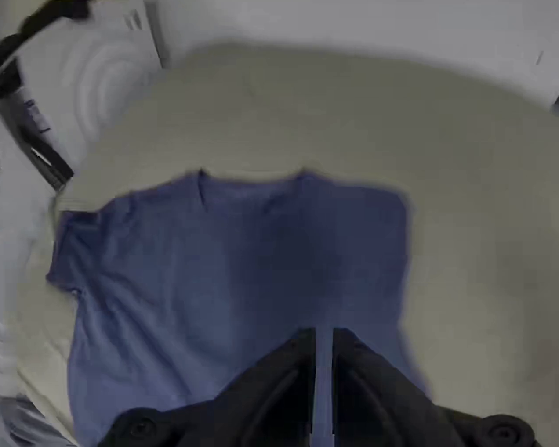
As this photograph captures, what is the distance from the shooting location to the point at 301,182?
338 mm

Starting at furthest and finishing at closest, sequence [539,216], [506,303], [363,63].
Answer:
1. [363,63]
2. [539,216]
3. [506,303]

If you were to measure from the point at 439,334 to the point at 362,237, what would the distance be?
0.147 metres

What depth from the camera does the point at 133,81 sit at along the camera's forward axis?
0.707m

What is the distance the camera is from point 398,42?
2.215ft

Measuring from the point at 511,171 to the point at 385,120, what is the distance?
27.2 centimetres

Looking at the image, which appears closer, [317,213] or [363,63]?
[317,213]

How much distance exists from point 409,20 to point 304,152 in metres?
0.758

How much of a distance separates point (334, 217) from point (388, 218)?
0.233 feet

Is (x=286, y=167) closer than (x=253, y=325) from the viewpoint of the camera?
No

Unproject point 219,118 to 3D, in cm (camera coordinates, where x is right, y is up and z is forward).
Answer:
(-11.6, 19.2, 43.4)

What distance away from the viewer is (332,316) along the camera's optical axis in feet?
0.802

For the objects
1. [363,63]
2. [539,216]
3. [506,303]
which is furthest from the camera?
[363,63]

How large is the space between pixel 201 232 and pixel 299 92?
1.139 ft

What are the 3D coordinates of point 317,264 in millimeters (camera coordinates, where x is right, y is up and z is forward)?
(42, -46, 276)

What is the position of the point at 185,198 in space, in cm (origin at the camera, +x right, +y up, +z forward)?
(-13.5, 3.5, 34.3)

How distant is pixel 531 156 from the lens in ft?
1.126

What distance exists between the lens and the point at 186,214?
0.329 meters

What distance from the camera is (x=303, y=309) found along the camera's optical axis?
25.2 centimetres

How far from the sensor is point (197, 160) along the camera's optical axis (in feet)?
1.251

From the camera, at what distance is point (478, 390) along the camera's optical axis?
17.2 cm

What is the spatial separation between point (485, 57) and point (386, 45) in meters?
0.407

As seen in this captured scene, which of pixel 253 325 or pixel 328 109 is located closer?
pixel 253 325
